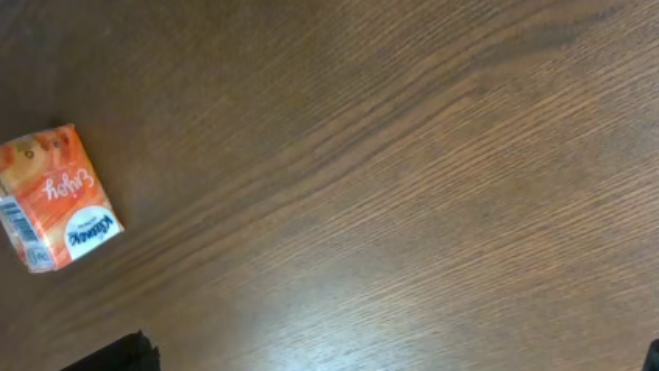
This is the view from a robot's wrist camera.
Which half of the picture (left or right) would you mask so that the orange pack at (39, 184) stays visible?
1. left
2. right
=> 2.
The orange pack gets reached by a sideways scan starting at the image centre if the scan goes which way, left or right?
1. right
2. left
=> 2.
